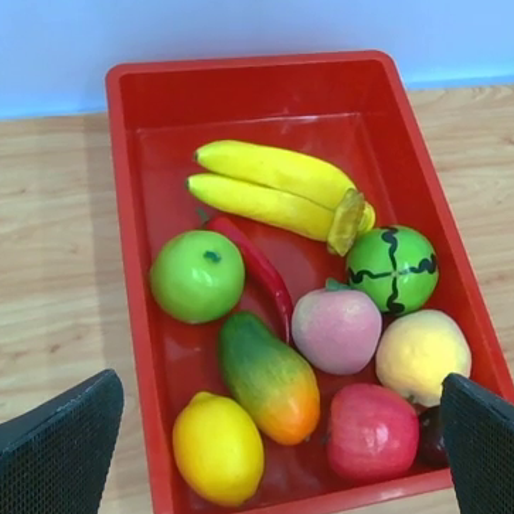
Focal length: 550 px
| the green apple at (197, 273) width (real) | 8 centimetres. |
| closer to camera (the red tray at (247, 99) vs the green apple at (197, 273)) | The green apple. |
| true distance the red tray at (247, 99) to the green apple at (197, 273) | 24 centimetres. |
